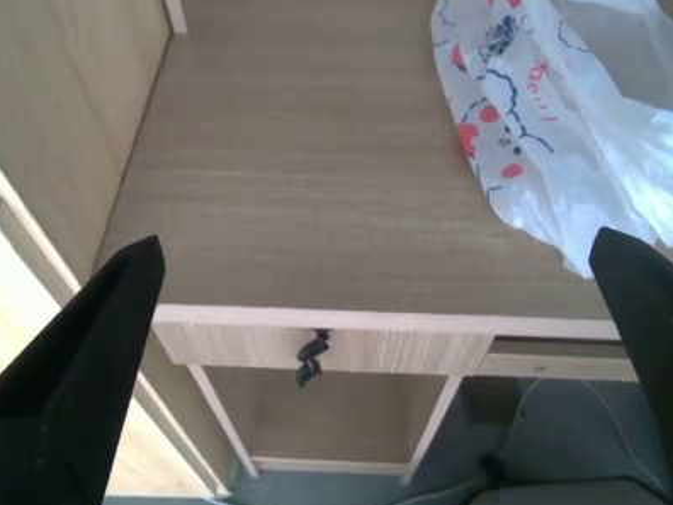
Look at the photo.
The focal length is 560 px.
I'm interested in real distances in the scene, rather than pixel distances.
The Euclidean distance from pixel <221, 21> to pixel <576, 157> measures 0.402m.
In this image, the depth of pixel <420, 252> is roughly 0.437m.
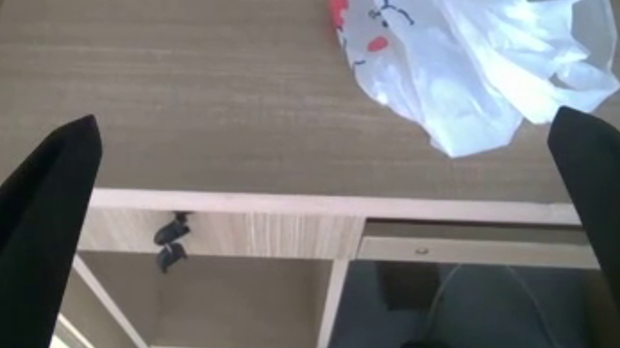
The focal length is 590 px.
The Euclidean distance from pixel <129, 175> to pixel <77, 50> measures 0.133m.
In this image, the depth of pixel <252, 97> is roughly 0.449m.
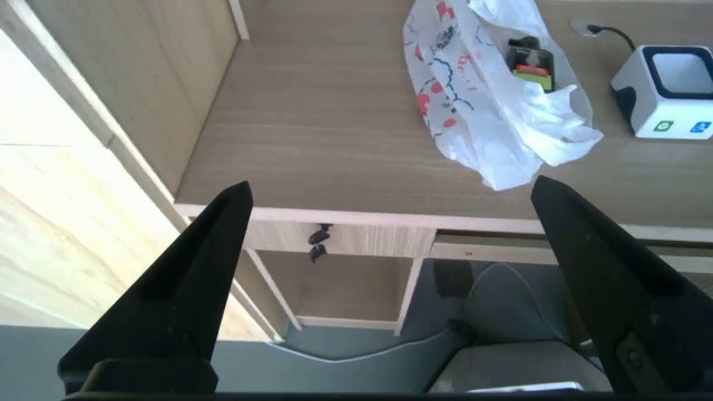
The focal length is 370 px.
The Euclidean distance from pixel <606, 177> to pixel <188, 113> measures 0.520m.
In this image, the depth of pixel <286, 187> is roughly 0.436m.
